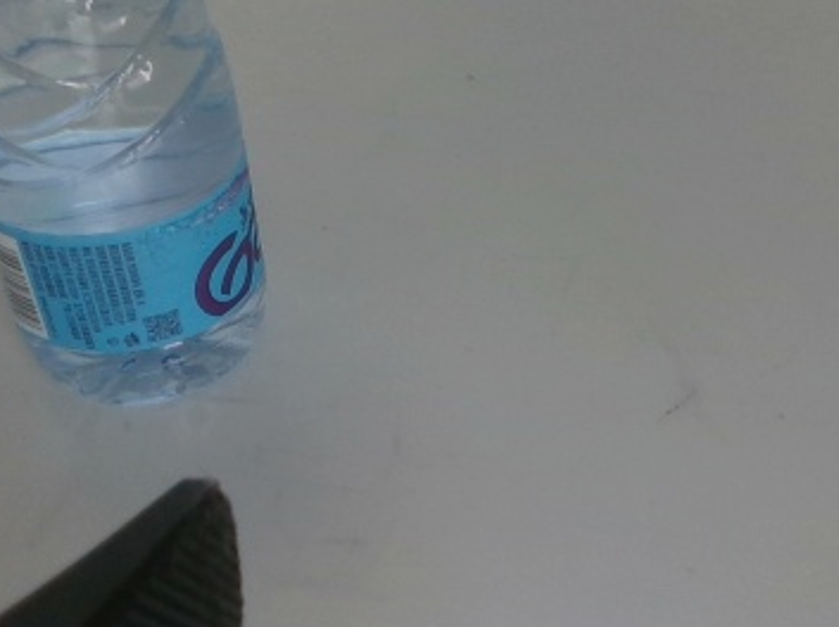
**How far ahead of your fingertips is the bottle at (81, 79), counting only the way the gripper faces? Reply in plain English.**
Moving straight along its axis, the tool tip reaches the level of the bottle at (81, 79) after 12.2 centimeters.

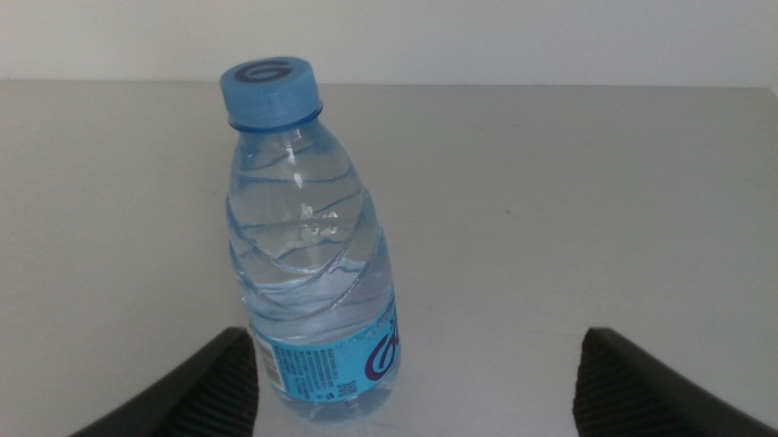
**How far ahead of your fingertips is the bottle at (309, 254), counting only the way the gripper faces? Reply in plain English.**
Moving straight along its axis, the tool tip reaches the level of the bottle at (309, 254) after 8.3 centimeters.

